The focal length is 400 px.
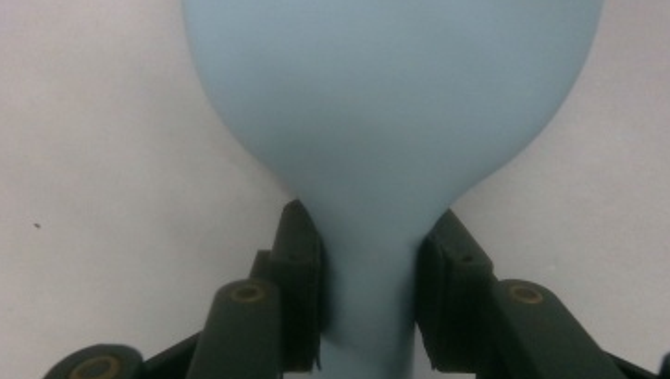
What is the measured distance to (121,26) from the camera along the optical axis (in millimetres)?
98

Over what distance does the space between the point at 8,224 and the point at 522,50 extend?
0.132 metres

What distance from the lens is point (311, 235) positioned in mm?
81

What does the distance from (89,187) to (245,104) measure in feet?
0.174

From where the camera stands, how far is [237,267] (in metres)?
0.107

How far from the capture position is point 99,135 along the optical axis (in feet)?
0.334

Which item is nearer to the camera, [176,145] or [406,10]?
[406,10]

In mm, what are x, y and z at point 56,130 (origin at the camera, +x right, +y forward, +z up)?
(-72, 102, 15)

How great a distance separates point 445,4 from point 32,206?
112mm

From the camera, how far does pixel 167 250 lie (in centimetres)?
10.6

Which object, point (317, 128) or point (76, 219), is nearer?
point (317, 128)

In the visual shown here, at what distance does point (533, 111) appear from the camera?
0.085 meters

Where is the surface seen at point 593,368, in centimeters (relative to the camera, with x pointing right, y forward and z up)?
(3.4, 5.3, -2.4)

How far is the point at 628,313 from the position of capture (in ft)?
0.354

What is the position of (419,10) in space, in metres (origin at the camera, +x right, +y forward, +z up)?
(0.015, 0.074, 0.033)

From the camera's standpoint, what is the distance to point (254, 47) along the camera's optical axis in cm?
7.9

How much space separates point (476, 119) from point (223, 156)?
0.061 meters

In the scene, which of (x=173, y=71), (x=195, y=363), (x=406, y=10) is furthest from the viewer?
(x=173, y=71)

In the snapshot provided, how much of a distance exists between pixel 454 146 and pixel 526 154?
0.030 m

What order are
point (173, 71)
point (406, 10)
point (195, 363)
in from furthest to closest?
point (173, 71), point (406, 10), point (195, 363)

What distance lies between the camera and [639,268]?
0.106m

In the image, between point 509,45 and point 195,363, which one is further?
point 509,45
